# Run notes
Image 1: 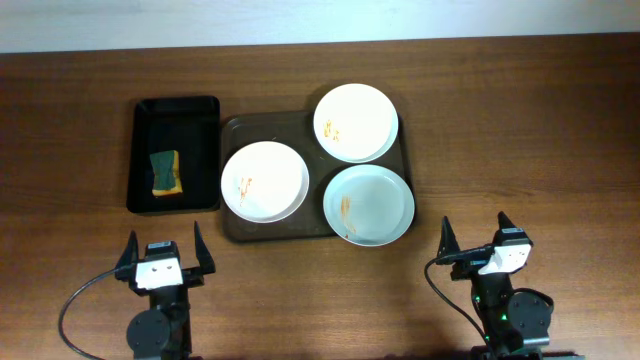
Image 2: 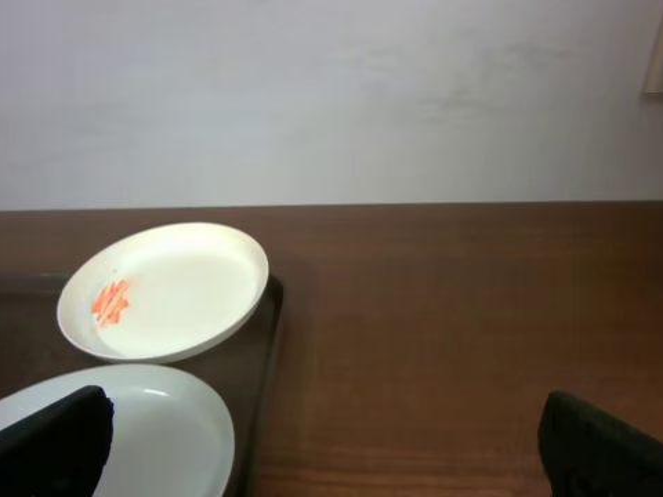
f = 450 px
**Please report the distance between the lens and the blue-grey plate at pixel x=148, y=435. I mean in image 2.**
Approximately 0.294 metres

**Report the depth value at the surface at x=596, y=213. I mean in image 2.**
Approximately 0.575 metres

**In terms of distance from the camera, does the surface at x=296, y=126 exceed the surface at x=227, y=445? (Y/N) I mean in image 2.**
Y

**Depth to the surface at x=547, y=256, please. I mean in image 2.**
Approximately 0.487 metres

